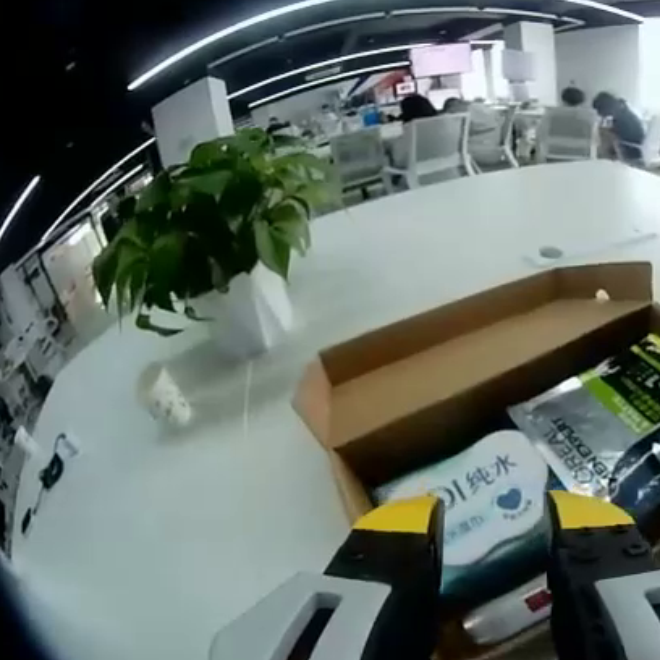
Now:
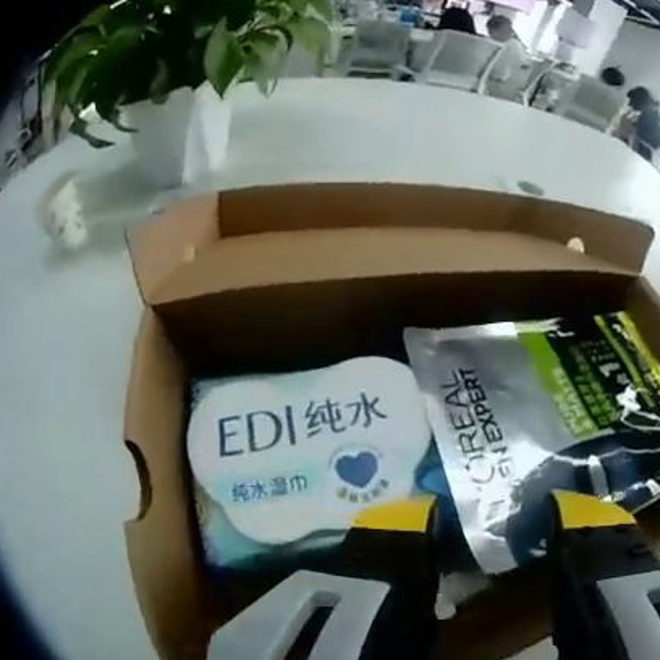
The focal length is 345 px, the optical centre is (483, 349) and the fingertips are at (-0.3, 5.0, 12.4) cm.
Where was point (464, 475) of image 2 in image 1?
[574, 481]
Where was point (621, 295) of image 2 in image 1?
[646, 321]
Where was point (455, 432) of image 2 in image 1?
[561, 459]
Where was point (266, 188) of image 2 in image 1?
[357, 339]
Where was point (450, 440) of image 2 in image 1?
[560, 464]
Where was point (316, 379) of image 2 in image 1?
[464, 458]
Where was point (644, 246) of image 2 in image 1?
[648, 278]
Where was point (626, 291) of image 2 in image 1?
[649, 316]
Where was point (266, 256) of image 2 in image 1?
[386, 391]
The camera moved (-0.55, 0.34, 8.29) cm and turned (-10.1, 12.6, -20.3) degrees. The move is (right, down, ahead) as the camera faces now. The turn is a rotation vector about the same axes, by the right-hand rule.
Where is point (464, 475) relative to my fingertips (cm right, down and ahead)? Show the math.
Match in image 1: (574, 481)
Lens distortion: too large to triangulate
Depth by eye ≈ 12.8 cm
Right of the camera ≈ -0.8 cm
Down from the camera ≈ 4.9 cm
From the fingertips = (right, down, depth) - fingertips = (-0.8, 4.9, 12.8) - (-0.3, 5.0, 12.4) = (-0.5, -0.1, 0.4) cm
Between the fingers? yes
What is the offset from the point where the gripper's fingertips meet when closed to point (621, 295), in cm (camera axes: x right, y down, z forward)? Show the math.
Match in image 1: (646, 321)
Lens distortion: too large to triangulate
Depth by eye ≈ 23.0 cm
Right of the camera ≈ 9.9 cm
Down from the camera ≈ -3.9 cm
From the fingertips = (right, down, depth) - fingertips = (9.9, -3.9, 23.0) - (-0.3, 5.0, 12.4) = (10.2, -8.9, 10.6) cm
Between the fingers? no
